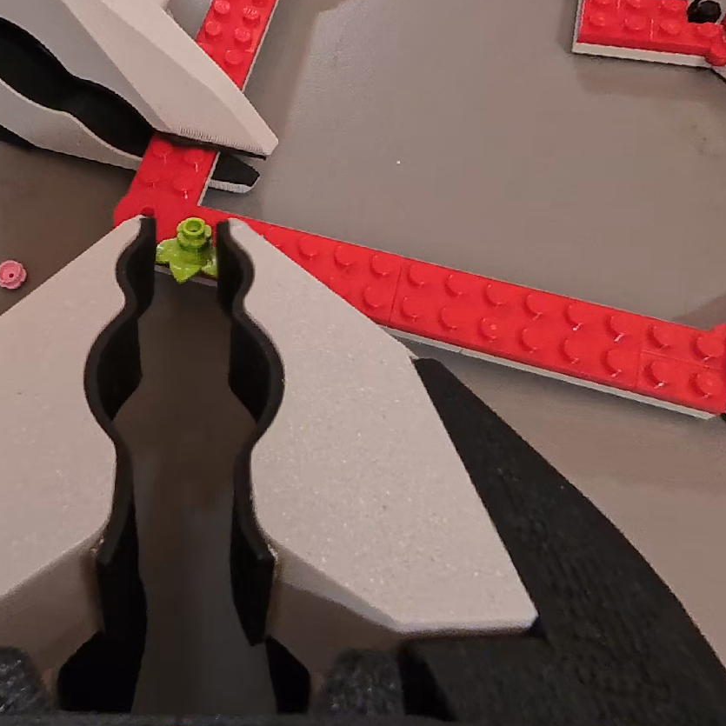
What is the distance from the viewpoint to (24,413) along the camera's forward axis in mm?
80

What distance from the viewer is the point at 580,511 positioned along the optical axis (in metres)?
0.084

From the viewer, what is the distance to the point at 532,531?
0.265 feet

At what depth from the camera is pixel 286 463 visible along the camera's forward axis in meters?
0.082

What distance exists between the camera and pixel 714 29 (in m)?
0.191

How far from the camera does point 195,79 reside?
14.7 centimetres

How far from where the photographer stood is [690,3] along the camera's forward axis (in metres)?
0.205

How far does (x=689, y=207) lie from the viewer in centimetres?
18.5

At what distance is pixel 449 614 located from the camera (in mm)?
71
